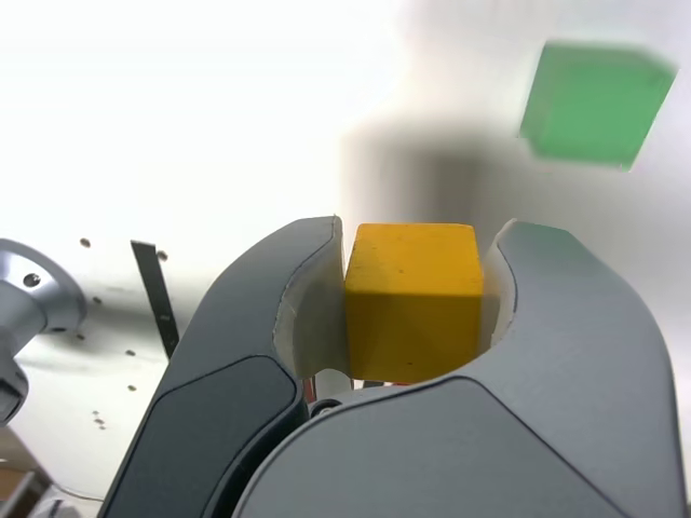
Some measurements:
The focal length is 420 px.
Input: Depth to the spot at (163, 454), please.
Output: 2.5 inches
Input: Compare the spot at (385, 42) with the spot at (335, 132): which one is closer to the camera?
Output: The spot at (385, 42)
Input: If I drew a straight line from the spot at (163, 454) to the spot at (456, 384), how long would it be?
Output: 1.8 inches
Input: Does the spot at (59, 202) lie beyond 22 inches of the camera? Write 1 for yes and 0 for no.
Output: 0
Input: Judging from the image, how far is the spot at (305, 202) from the spot at (385, 42)?
Output: 4.1 inches
